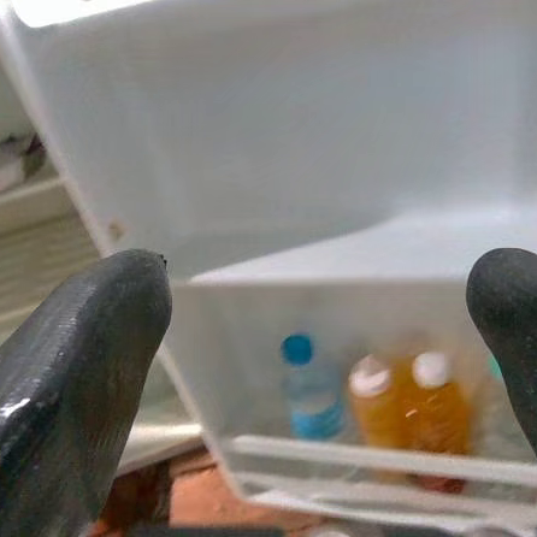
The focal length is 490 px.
Looking at this photo, what's the depth of the blue cap seen at (x=296, y=347)?
It's 486 millimeters away.
How wide do my fingers need to spread to hold the bottle seen at (x=312, y=383)?
I'd put it at 61 millimeters.
need width of the blue cap seen at (x=296, y=347)
31 millimeters
